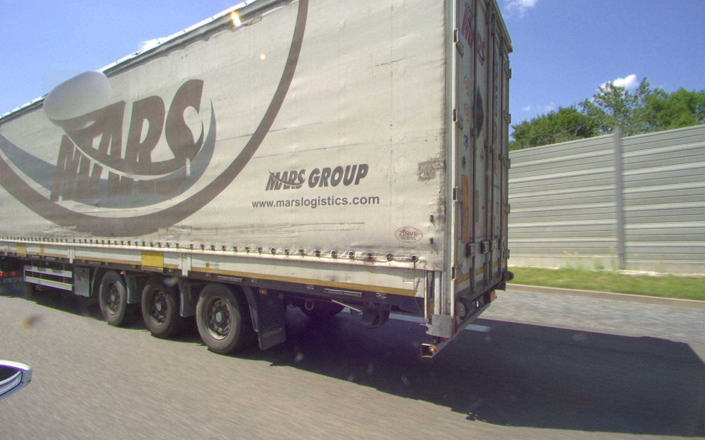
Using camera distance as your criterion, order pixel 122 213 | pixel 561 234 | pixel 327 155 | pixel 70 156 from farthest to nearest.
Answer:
pixel 561 234 > pixel 70 156 > pixel 122 213 > pixel 327 155

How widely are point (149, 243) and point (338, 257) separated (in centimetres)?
320

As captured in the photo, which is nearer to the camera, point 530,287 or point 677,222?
point 530,287

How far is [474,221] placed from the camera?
275cm

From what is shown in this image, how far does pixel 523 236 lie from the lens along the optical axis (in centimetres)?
378

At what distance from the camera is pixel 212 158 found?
441 centimetres

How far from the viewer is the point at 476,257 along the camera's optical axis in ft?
8.97

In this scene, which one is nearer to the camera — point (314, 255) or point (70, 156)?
point (314, 255)

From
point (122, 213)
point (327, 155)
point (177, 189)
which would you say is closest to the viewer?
point (327, 155)

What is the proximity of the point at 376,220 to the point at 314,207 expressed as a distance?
2.27 feet

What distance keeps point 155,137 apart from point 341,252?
11.2 ft

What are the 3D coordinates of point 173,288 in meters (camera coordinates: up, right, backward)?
(-0.90, -2.45, -4.93)

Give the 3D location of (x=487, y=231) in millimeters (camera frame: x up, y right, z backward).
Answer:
(-82, 1029, -2755)

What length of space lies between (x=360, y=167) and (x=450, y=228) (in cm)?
96

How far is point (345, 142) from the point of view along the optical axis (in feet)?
11.1

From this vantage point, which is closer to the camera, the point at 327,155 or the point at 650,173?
the point at 327,155

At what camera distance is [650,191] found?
1018 cm

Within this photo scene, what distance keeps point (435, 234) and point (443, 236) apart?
65mm

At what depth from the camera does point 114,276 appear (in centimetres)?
606

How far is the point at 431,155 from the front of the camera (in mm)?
2961

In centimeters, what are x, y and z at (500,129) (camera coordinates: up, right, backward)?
(68, 116, -286)

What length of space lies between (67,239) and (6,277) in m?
3.43

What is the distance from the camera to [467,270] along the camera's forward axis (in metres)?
2.78
